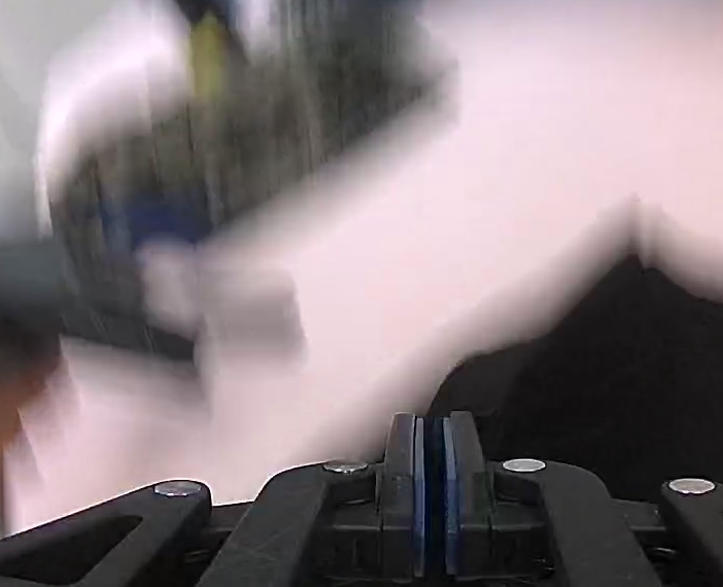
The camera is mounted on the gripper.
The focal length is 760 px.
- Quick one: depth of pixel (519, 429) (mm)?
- 288 mm
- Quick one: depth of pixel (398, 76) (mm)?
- 566 mm
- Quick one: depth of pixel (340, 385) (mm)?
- 374 mm
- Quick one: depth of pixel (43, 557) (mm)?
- 76 mm
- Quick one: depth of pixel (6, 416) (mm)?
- 297 mm
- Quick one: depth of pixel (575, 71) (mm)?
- 470 mm
